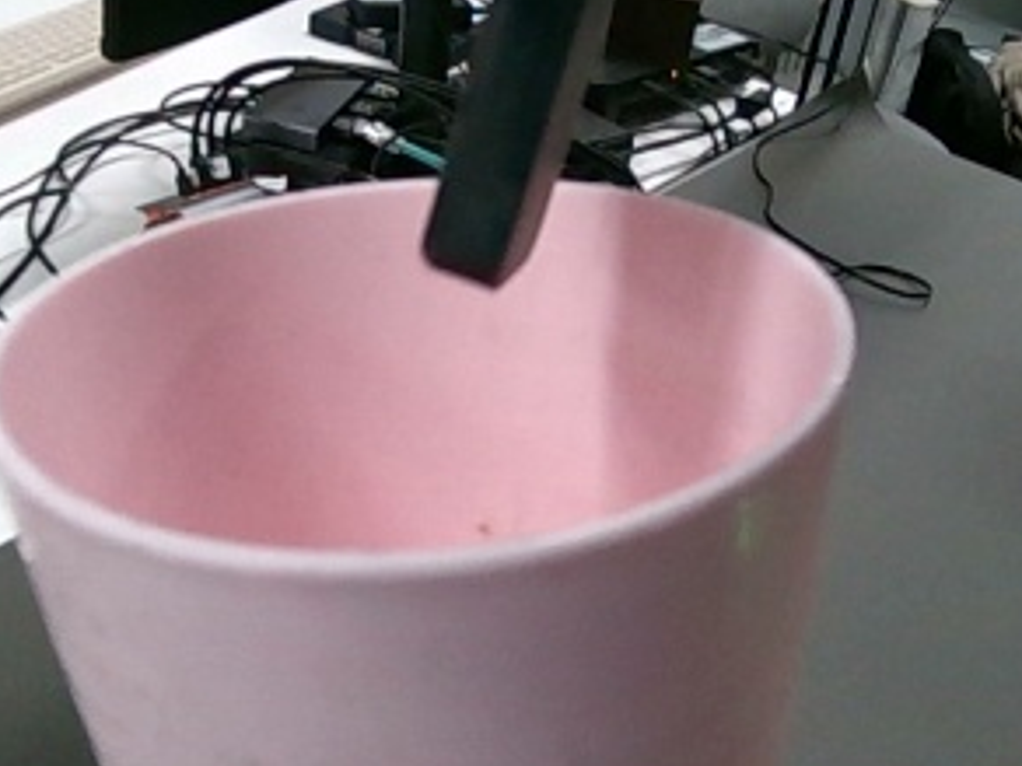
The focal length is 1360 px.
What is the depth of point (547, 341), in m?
0.15
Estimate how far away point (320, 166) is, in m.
1.04
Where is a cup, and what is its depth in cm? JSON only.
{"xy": [421, 568], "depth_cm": 8.3}
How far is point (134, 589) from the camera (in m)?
0.09
